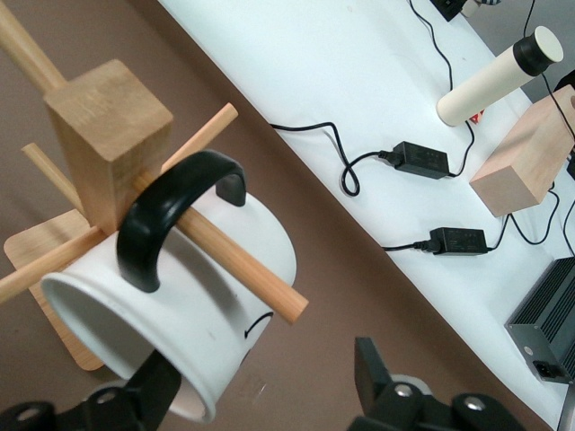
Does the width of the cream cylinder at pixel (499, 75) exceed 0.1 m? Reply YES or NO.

NO

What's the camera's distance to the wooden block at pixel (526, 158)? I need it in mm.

652

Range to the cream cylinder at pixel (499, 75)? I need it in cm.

61.0

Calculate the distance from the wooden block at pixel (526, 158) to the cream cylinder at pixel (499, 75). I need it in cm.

16.3

